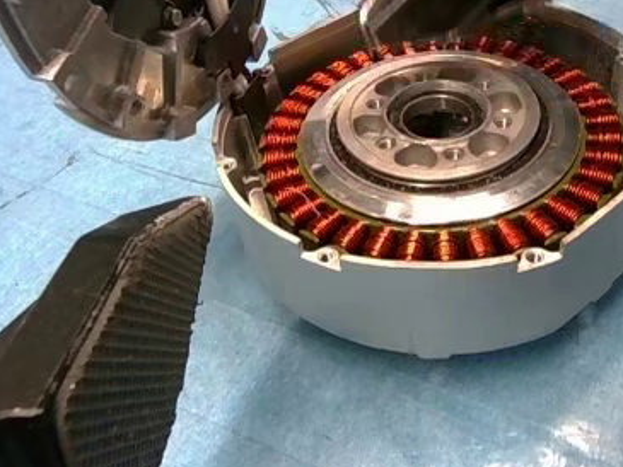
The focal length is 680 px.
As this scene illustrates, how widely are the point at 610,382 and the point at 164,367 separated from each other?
8.2 centimetres

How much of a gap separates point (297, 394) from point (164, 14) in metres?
0.078

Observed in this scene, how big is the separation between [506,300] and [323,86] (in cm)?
7.5

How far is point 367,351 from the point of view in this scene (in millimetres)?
138

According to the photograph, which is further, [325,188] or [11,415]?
[325,188]

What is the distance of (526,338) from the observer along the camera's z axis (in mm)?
118

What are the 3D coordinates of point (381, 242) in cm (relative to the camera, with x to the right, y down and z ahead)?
(1.3, 0.2, 12.2)

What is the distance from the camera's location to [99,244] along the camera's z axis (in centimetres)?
8.3

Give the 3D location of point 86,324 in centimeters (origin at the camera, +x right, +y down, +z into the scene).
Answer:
(-2.2, 0.9, 7.0)

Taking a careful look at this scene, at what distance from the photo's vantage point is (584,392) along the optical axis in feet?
0.404

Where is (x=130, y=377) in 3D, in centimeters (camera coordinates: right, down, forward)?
(-1.9, 1.6, 7.7)

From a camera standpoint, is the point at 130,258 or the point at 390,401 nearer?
the point at 130,258

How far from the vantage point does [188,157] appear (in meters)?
0.190

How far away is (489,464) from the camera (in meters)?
0.118

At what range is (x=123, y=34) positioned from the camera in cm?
11.9

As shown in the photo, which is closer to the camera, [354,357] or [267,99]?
[354,357]

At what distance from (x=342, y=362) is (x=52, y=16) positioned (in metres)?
0.082

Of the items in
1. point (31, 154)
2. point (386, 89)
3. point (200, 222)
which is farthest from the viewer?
point (31, 154)

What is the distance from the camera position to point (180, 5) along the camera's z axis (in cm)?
13.3

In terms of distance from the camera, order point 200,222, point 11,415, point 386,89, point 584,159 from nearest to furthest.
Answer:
point 11,415 → point 200,222 → point 584,159 → point 386,89

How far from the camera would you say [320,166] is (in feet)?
0.453
